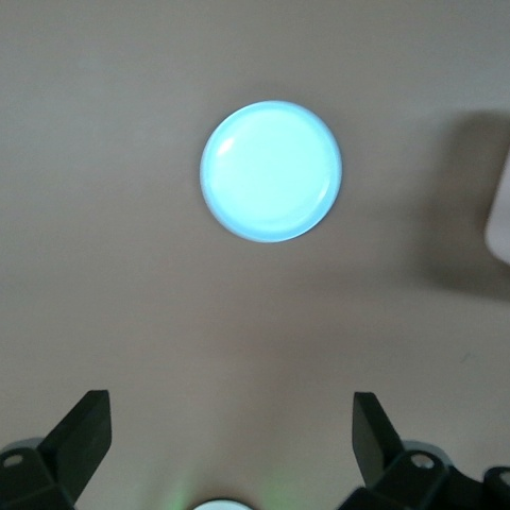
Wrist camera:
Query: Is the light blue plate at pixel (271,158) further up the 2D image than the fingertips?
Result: Yes.
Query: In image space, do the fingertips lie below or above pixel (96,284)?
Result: Below.
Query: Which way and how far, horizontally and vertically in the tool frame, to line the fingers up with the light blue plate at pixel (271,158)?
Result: Right by 0.029 meters, then up by 0.164 meters.
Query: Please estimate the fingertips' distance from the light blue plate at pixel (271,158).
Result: 0.445 meters.
